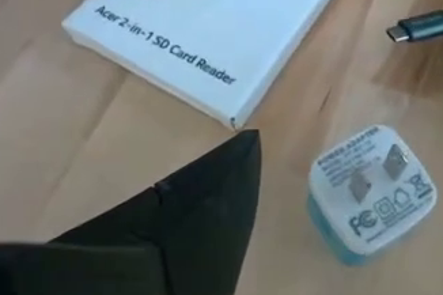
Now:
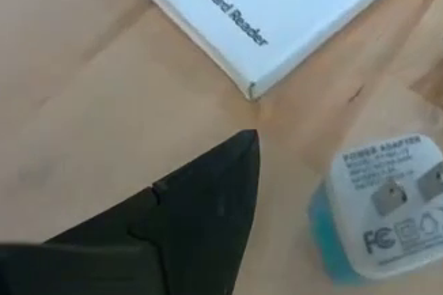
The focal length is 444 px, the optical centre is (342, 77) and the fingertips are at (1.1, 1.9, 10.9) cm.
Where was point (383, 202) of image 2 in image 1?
[359, 190]
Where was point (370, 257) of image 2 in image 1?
[359, 238]
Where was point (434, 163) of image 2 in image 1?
[389, 148]
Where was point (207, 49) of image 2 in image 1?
[186, 99]
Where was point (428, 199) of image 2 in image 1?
[395, 176]
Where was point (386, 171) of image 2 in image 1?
[355, 165]
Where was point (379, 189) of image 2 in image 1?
[352, 181]
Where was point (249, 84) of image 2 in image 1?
[230, 120]
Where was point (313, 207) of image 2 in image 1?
[311, 209]
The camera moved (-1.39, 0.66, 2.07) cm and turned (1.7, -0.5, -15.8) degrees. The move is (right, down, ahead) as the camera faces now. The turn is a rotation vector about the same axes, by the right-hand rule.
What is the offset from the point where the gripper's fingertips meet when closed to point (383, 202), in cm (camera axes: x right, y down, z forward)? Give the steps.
Same point in image 1: (359, 190)
Lens distortion: small
Without the rotation = (359, 190) rotated by (-1.7, 0.5, 15.8) degrees = (329, 205)
Disparity in x = 329 - 383 = -54 px
Pixels from centre = 329 - 342 = -13 px
Depth = (focal length × move right - pixels from centre × move ahead) / disparity = (444 × (-1.39) - (-13) × 2.07) / (-54) = (-617.16 - (-26.91)) / (-54) = -590.25 / (-54) = 10.9 cm
Right of the camera = (x - centre x) × depth / focal length = (383 - 342) × 10.9 / 444 = 1.0 cm
Down from the camera = (y - centre y) × depth / focal length = (202 - 77) × 10.9 / 444 = 3.1 cm
From the fingertips = (right, down, depth) - fingertips = (1.0, 3.1, 10.9) - (1.1, 1.9, 10.9) = (-0.1, 1.2, 0.0) cm
Between the fingers? maybe
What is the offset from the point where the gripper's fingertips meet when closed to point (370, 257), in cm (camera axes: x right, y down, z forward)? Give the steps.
Same point in image 1: (359, 238)
Lens distortion: small
Without the rotation = (359, 238) rotated by (-1.7, 0.5, 15.8) degrees = (316, 252)
Disparity in x = 316 - 370 = -54 px
Pixels from centre = 316 - 342 = -26 px
Depth = (focal length × move right - pixels from centre × move ahead) / disparity = (444 × (-1.39) - (-26) × 2.07) / (-54) = (-617.16 - (-53.82)) / (-54) = -563.34 / (-54) = 10.4 cm
Right of the camera = (x - centre x) × depth / focal length = (370 - 342) × 10.4 / 444 = 0.7 cm
Down from the camera = (y - centre y) × depth / focal length = (257 - 77) × 10.4 / 444 = 4.2 cm
From the fingertips = (right, down, depth) - fingertips = (0.7, 4.2, 10.4) - (1.1, 1.9, 10.9) = (-0.4, 2.3, -0.5) cm
Between the fingers? no
